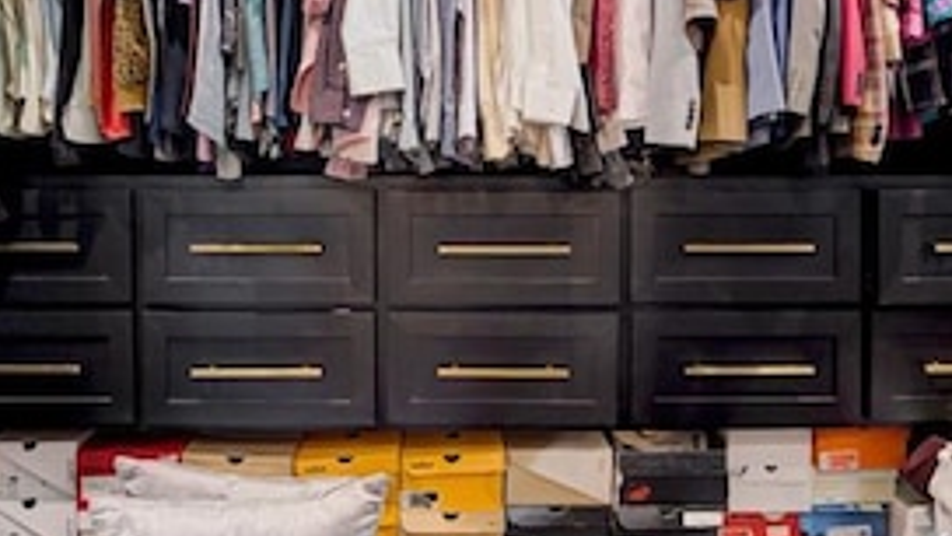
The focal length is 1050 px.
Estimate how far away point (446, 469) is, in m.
2.166
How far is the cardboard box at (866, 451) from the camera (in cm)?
223.2
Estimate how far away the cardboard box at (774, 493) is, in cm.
219.3
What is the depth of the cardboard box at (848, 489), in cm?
222.9
